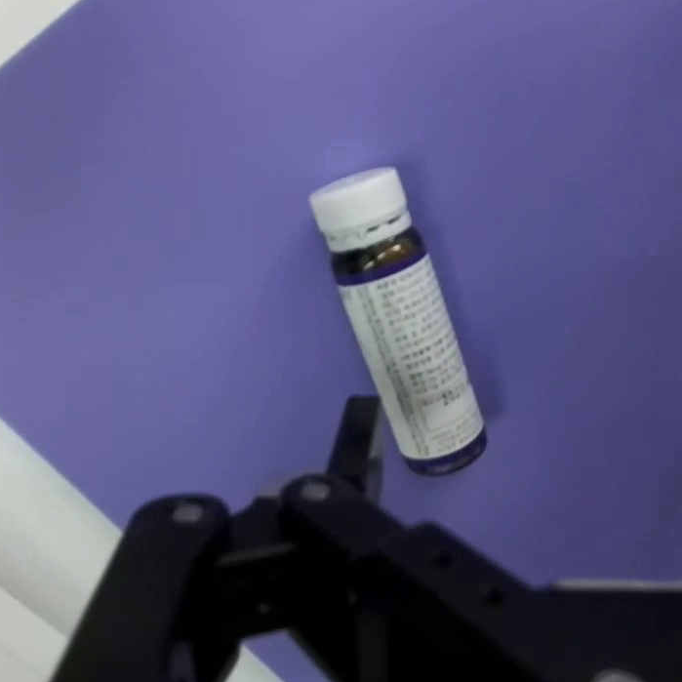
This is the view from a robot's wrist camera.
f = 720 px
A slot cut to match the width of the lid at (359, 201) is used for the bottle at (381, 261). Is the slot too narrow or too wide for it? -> too narrow
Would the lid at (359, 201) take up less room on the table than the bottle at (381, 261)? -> yes
